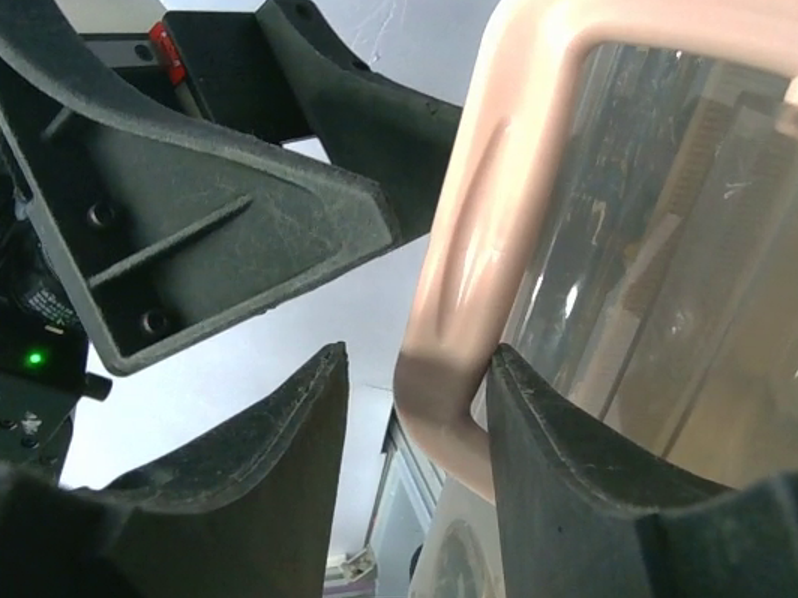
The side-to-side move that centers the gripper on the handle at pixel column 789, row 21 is 6.2 cm to the right.
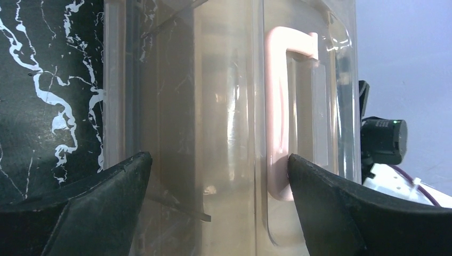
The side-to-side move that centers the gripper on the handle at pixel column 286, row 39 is 4.5 cm to the right.
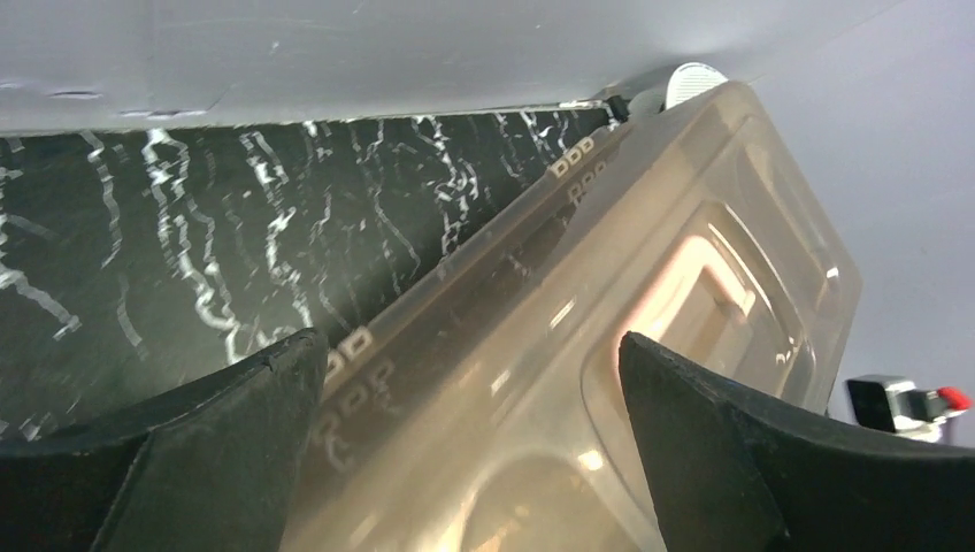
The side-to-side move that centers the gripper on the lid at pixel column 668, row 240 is 9.9 cm to the right.
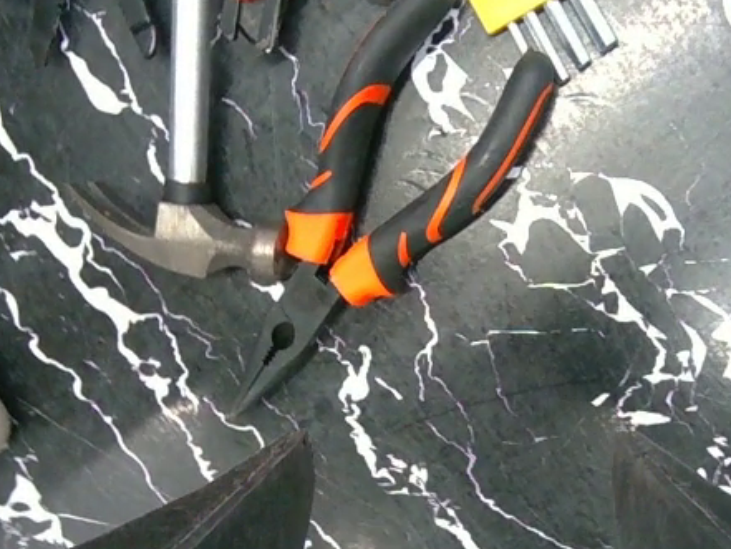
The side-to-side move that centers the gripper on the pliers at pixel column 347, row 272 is 3.6 cm to the left.
